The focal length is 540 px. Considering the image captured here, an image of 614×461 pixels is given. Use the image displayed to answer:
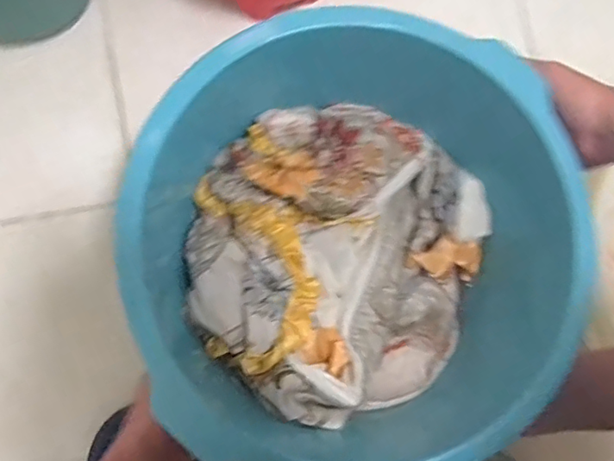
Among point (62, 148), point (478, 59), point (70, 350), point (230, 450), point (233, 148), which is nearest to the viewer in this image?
point (230, 450)

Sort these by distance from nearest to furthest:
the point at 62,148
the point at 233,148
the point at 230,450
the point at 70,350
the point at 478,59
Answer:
the point at 230,450
the point at 478,59
the point at 233,148
the point at 70,350
the point at 62,148

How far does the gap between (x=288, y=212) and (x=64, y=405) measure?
0.362 m

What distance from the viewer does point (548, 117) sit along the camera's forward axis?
0.469 meters

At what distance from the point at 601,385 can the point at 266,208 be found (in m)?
0.378

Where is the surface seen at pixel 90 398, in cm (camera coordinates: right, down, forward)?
(-26.1, 20.2, 64.0)

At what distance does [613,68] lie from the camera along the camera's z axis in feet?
2.672

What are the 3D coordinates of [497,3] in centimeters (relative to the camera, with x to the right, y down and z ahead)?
(27.8, -33.2, 78.6)

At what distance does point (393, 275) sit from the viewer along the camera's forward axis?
566 mm

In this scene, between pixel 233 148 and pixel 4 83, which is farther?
pixel 4 83

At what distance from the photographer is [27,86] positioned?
2.290 feet

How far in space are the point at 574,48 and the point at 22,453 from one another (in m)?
0.911

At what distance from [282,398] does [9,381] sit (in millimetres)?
369

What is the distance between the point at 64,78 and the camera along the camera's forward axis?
0.709 m

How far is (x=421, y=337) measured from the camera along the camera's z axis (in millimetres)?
560

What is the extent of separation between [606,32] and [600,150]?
17.35 inches

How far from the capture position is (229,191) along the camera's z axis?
532 mm

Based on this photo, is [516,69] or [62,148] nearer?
[516,69]

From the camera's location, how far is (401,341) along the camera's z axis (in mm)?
563

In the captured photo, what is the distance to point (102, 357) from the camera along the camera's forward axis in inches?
25.45

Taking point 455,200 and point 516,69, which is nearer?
point 516,69

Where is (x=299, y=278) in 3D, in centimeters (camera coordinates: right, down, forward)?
(-0.7, 4.7, 52.2)

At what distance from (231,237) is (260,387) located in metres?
0.151
